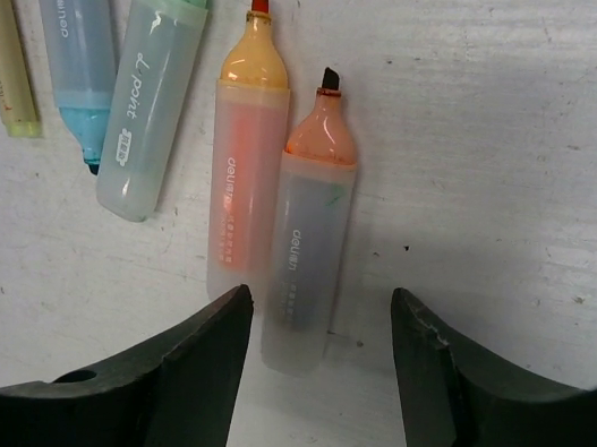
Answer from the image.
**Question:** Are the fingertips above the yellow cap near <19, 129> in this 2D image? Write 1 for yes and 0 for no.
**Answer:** 0

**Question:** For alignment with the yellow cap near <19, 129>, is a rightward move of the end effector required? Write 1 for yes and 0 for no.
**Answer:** 0

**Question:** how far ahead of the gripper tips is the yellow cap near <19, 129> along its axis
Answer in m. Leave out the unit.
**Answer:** 0.063

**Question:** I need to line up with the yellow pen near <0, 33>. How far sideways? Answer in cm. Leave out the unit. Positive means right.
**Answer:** -11.8

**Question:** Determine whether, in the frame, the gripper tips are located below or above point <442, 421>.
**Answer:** above

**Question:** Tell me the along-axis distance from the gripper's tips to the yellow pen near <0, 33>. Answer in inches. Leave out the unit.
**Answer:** 3.2

